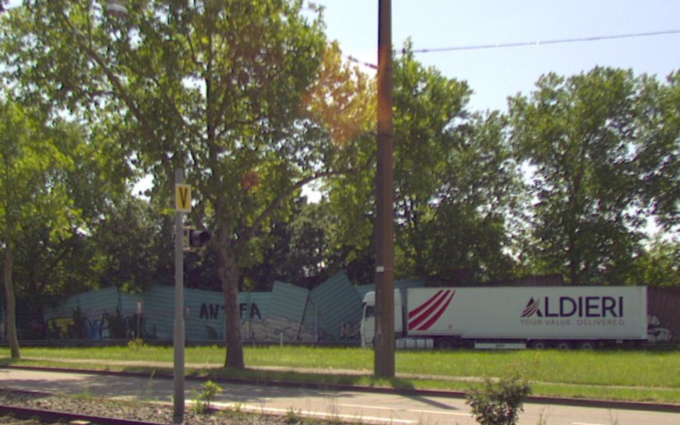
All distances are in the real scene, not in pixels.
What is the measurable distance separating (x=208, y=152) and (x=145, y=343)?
39.6 meters

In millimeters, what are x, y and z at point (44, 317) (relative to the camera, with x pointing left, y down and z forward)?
(22548, 7697, 63238)

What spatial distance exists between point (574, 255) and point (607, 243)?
3.36 metres

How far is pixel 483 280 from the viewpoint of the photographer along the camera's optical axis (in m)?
56.8

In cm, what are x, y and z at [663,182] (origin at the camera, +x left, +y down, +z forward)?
(-1908, -159, 5434)

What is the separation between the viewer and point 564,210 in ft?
185

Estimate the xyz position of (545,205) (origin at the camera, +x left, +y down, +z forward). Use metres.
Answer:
(-12.73, -0.29, 56.30)

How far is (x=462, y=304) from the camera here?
52616 millimetres

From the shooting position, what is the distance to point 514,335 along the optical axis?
51.9m

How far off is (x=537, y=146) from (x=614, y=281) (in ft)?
40.0

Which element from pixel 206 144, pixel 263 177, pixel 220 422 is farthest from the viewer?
pixel 263 177

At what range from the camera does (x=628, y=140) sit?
5524 centimetres

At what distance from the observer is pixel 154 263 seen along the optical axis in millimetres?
60583

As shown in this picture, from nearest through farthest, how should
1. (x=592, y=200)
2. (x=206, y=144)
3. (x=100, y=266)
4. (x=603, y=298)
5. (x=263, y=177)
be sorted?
(x=206, y=144)
(x=263, y=177)
(x=603, y=298)
(x=592, y=200)
(x=100, y=266)

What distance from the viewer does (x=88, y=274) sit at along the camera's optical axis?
65.2 metres

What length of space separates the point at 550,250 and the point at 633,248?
8.06 metres

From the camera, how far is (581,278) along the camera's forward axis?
55.0 m

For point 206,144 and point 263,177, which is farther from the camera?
point 263,177

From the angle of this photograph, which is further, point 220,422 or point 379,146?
point 379,146

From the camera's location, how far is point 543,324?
51743 mm

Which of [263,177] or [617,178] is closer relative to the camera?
[263,177]

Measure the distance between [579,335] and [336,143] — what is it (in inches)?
1190

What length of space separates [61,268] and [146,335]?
8871 millimetres
